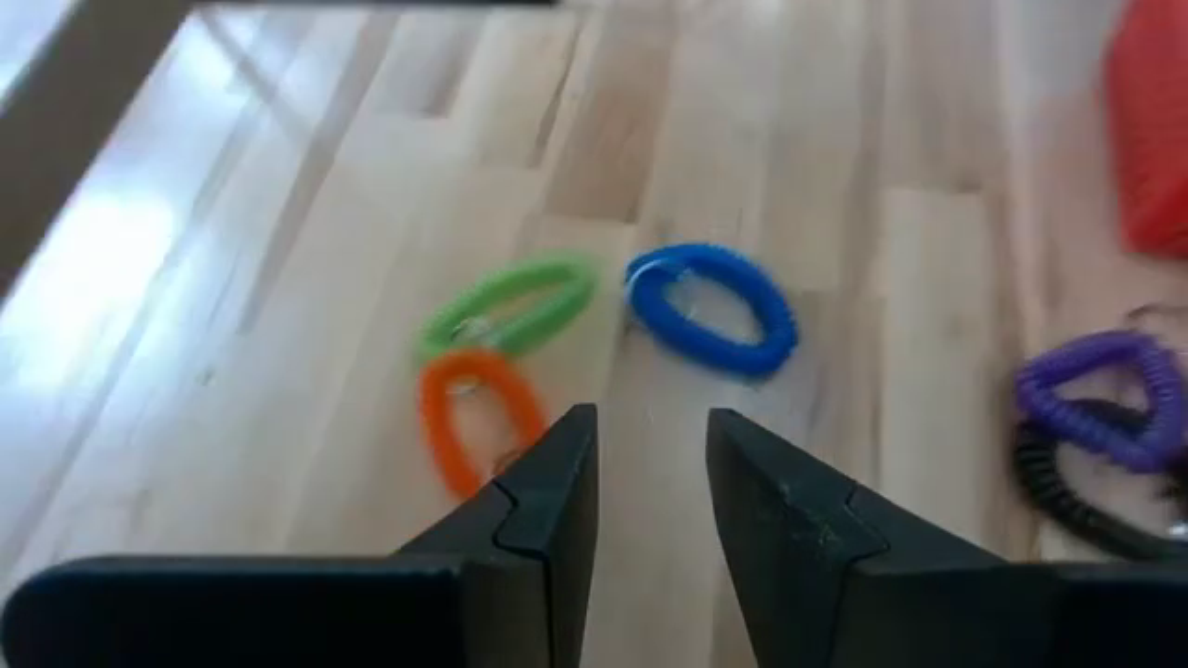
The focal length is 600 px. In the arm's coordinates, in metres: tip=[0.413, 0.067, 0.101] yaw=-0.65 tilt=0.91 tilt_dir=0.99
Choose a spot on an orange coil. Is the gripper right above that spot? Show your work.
Orange coil: pixel (472, 362)
Going straight down, the gripper lands at: (656, 550)
Gap right in the picture ≈ -0.057 m
Gap up in the picture ≈ 0.056 m
Picture right, in the arm's axes = (cos(yaw), sin(yaw)) = (cos(-0.65), sin(-0.65)) = (0.796, -0.605)
Picture up, in the arm's axes = (-sin(yaw), cos(yaw)) = (0.605, 0.796)
Move = gap right · picture right + gap up · picture up = -0.057 · (0.796, -0.605) + 0.056 · (0.605, 0.796) = (-0.011, 0.079) m
Goal = tip + move = (0.413, 0.067) + (-0.011, 0.079) = (0.402, 0.146) m
Distance to move = √((-0.011)² + 0.079²) = 0.080 m
Lined up (within 0.02 m)? 0.080 ≥ 0.02, so no
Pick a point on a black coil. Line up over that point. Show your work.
Black coil: pixel (1099, 527)
Going straight down, the gripper lands at: (656, 550)
Gap right in the picture ≈ 0.121 m
Gap up in the picture ≈ 0.001 m
Picture right, in the arm's axes = (cos(yaw), sin(yaw)) = (cos(-0.65), sin(-0.65)) = (0.796, -0.605)
Picture up, in the arm's axes = (-sin(yaw), cos(yaw)) = (0.605, 0.796)
Move = gap right · picture right + gap up · picture up = 0.121 · (0.796, -0.605) + 0.001 · (0.605, 0.796) = (0.097, -0.072) m
Goal = tip + move = (0.413, 0.067) + (0.097, -0.072) = (0.510, -0.005) m
Distance to move = √(0.097² + (-0.072)²) = 0.121 m
Already lined up (within 0.02 m)? 0.121 ≥ 0.02, so no
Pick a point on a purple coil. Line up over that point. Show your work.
Purple coil: pixel (1144, 453)
Going straight down, the gripper lands at: (656, 550)
Gap right in the picture ≈ 0.131 m
Gap up in the picture ≈ 0.016 m
Picture right, in the arm's axes = (cos(yaw), sin(yaw)) = (cos(-0.65), sin(-0.65)) = (0.796, -0.605)
Picture up, in the arm's axes = (-sin(yaw), cos(yaw)) = (0.605, 0.796)
Move = gap right · picture right + gap up · picture up = 0.131 · (0.796, -0.605) + 0.016 · (0.605, 0.796) = (0.114, -0.067) m
Goal = tip + move = (0.413, 0.067) + (0.114, -0.067) = (0.527, 0.000) m
Distance to move = √(0.114² + (-0.067)²) = 0.132 m
Already lined up (within 0.02 m)? 0.132 ≥ 0.02, so no
